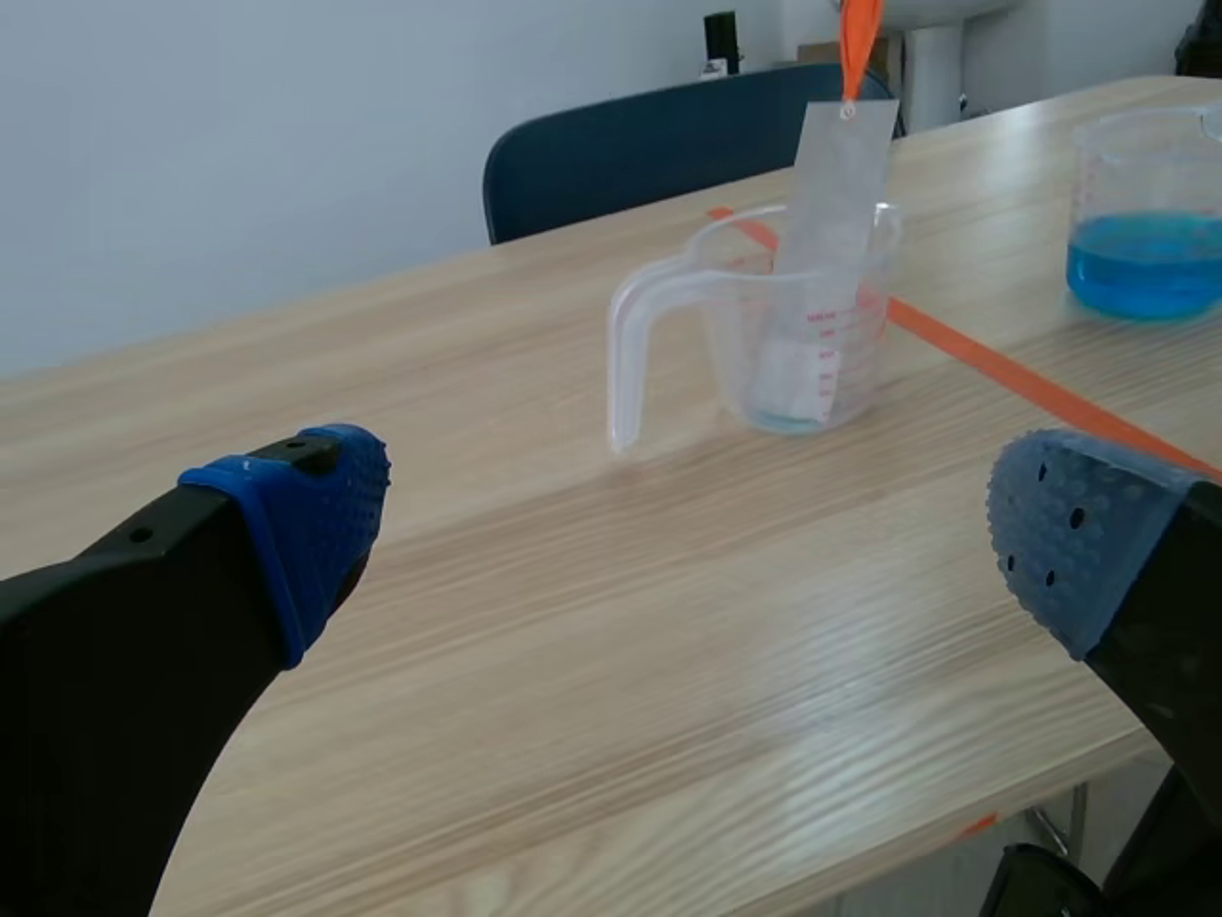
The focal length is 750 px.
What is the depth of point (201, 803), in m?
0.240
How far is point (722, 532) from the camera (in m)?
0.310
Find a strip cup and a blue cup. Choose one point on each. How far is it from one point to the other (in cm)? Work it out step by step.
Strip cup: pixel (793, 316), depth ≈ 30.5 cm
Blue cup: pixel (1150, 237), depth ≈ 36.8 cm
Difference in the image plane ≈ 19.9 cm
Depth difference = 36.8 − 30.5 = 6.3 cm
Straight-line distance = √(difference in the image plane² + depth difference²) = √(19.9² + 6.3²) = 20.9 cm
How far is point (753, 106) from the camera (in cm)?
77.9
